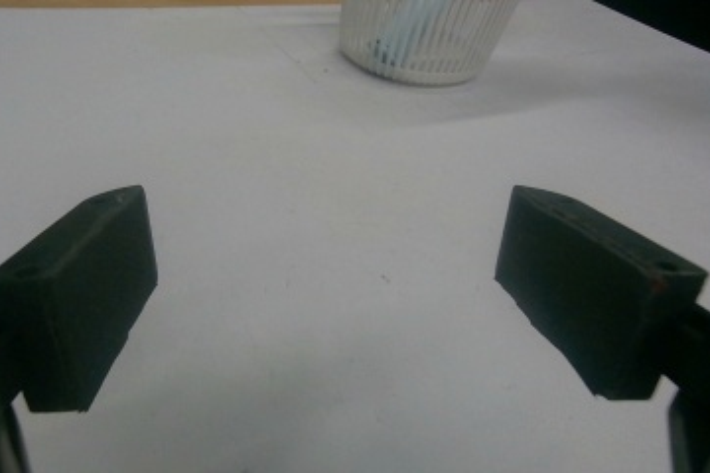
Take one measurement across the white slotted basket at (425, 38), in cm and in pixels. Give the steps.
Real size ≈ 11.9 cm
Edge pixels: (340, 43), (496, 43)
Size in pixels = 496 - 340 = 156 px
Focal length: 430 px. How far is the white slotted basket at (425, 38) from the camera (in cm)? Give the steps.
Distance from the camera = focal length · real size / size in pixels = 430 · 11.9 / 156 = 32.8 cm
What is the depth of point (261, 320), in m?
0.16
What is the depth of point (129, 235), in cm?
8.8
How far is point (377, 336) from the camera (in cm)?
16.5
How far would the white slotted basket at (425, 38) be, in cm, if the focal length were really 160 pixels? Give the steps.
Distance from the camera = focal length · real size / size in pixels = 160 · 11.9 / 156 = 12.2 cm
